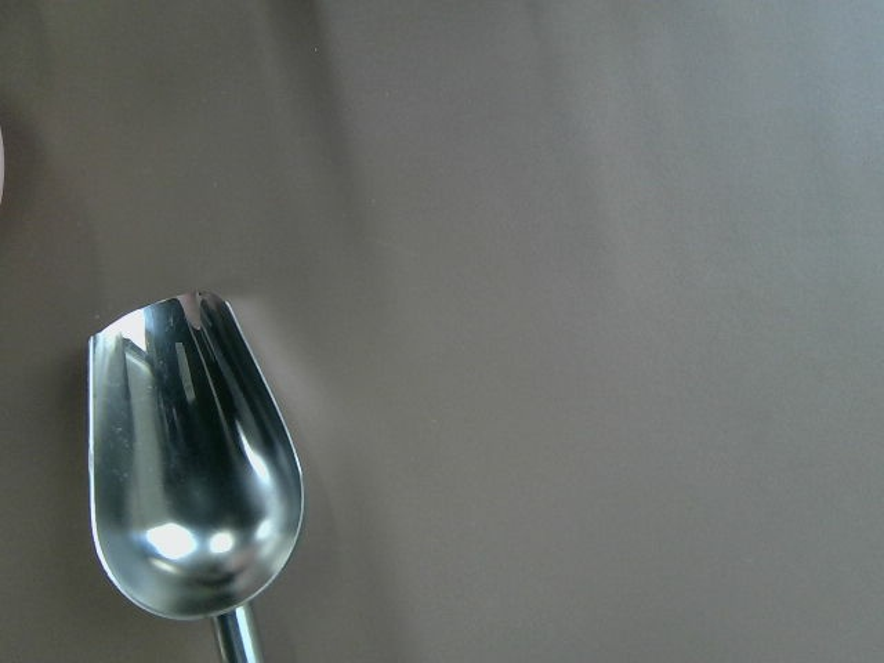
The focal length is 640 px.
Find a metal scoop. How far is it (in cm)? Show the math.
Location: (187, 470)
Edges: (192, 293), (198, 618)
Apparent span = √((198 - 192)² + (618 - 293)²) = 325 px
True span ≈ 14.8 cm
Distance = focal length × true span / apparent span = 640 × 14.8 / 325 = 29.1 cm
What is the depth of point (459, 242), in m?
0.32
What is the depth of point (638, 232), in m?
0.32
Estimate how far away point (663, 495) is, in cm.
32.2
